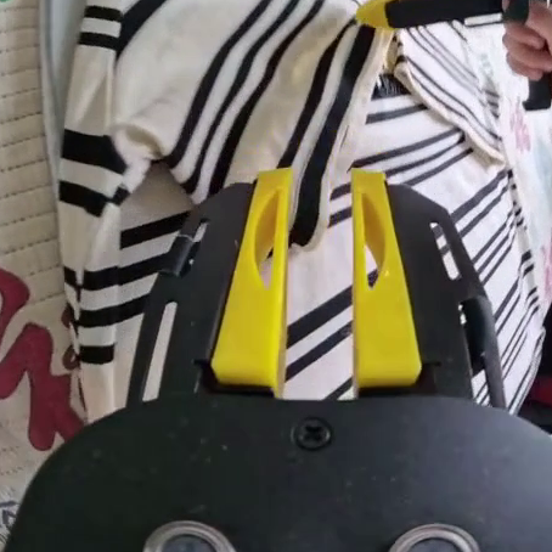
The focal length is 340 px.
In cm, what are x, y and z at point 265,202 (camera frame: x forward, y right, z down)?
(10.4, -0.3, -2.2)

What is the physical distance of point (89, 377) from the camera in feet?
0.460

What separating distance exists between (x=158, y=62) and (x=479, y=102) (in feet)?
1.312

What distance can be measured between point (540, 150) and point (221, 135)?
711mm

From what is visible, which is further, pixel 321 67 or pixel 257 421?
pixel 321 67

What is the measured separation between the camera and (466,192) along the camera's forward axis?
1.011 ft

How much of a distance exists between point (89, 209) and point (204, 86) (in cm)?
8.8

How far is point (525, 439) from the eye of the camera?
4.9 centimetres

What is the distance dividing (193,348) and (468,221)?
32.7cm

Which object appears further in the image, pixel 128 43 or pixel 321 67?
pixel 321 67

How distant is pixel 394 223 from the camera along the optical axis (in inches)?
3.69

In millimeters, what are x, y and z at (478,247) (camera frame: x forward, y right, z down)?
(330, 217, -20)

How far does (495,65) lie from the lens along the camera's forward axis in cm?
41.6

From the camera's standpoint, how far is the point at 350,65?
0.200 m

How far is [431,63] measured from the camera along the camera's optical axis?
28.8cm

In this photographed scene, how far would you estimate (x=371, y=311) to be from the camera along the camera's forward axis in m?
0.077

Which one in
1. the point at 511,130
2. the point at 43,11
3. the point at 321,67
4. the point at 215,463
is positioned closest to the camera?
the point at 215,463

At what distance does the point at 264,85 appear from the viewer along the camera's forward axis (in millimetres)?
178

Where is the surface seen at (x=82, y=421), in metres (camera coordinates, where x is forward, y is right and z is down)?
(0.167, -0.103, 0.084)

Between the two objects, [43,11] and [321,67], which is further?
[321,67]

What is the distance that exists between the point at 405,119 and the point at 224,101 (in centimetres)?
17.3

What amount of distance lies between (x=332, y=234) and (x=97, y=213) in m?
0.135

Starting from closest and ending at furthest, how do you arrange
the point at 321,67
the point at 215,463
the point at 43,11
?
the point at 215,463, the point at 43,11, the point at 321,67
